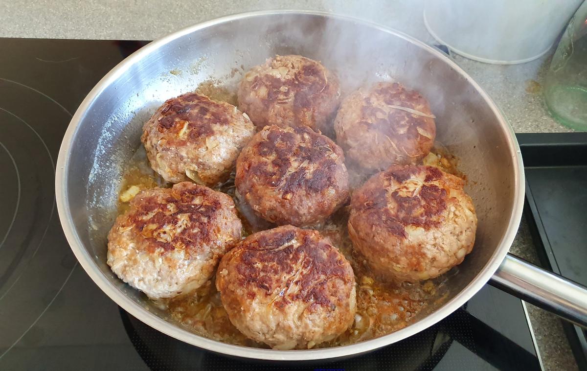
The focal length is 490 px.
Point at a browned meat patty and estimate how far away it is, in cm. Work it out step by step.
Position in the image: (287, 288)
Opposite edges: (218, 268), (354, 306)
Size in pixels = √((354 − 218)² + (306 − 268)²) = 141 px
Physical size ≈ 8.2 cm
Distance from the camera = focal length × physical size ÷ size in pixels = 490 × 8.2 ÷ 141 = 28.5 cm
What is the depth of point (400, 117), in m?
0.364
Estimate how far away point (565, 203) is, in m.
0.398
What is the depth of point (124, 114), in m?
0.392
